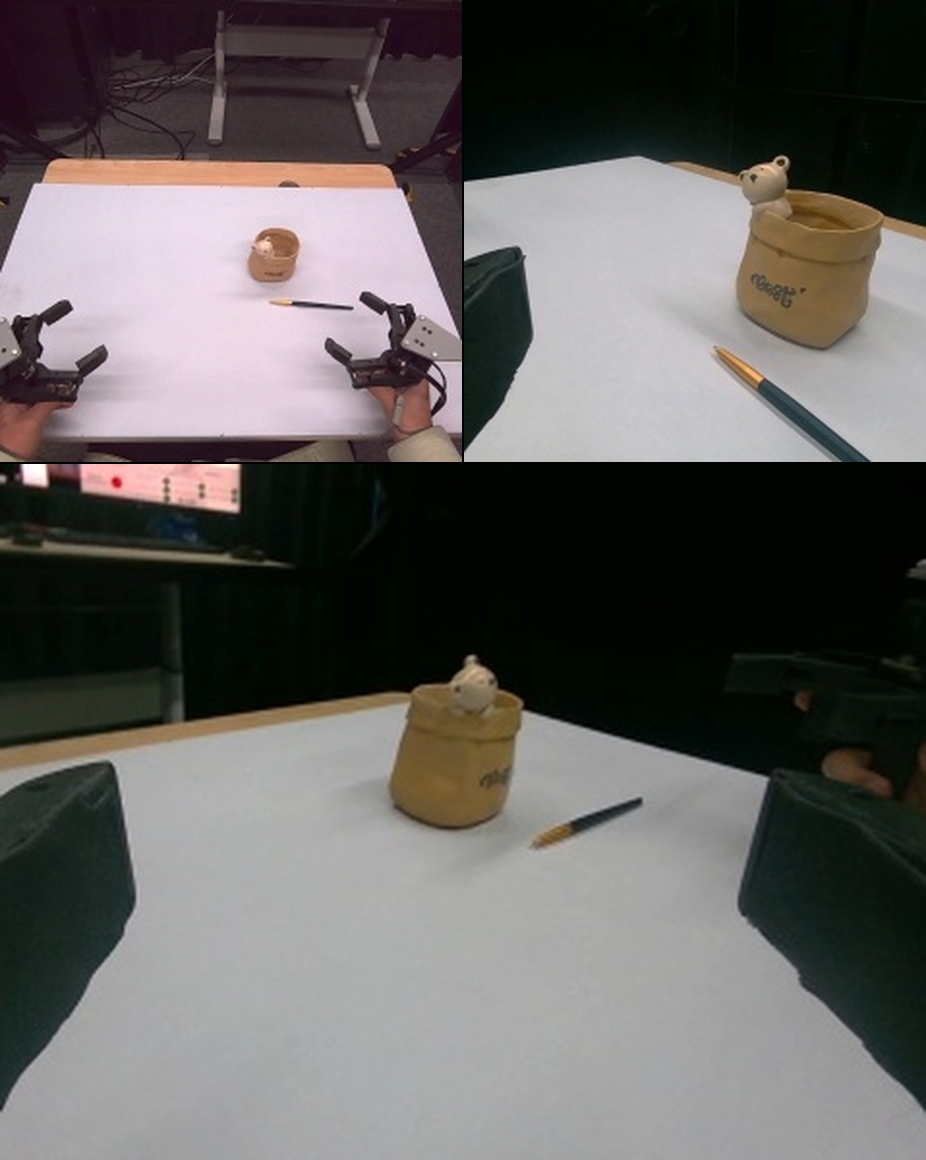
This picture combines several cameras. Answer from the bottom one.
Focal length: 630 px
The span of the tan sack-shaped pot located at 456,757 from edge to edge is 79 mm.
